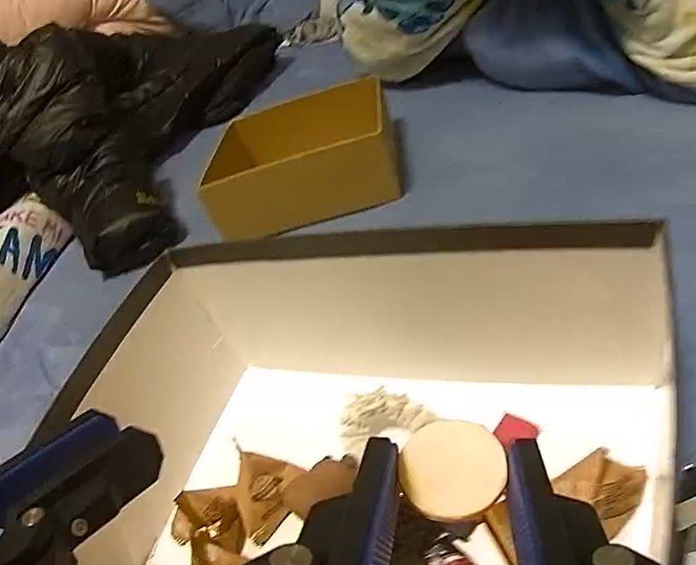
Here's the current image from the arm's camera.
### how far apart the surface at x=126, y=79 and the surface at x=118, y=218
55.6 cm

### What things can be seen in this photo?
There is a large white open box holding brown crinkled packets and other small items, a pale round disc in a gripper, a smaller open box, a dark puffy jacket, and some fabric on a blue surface.

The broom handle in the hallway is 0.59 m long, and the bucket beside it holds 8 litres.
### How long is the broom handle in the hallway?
The broom handle in the hallway is 0.59 m long.

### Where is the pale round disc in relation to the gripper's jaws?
The pale round disc is between the gripper's two jaws.

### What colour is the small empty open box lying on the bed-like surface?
Mustard yellow

### The pale round disc @ x=456, y=471: more than 30 cm from the lens or not?
No

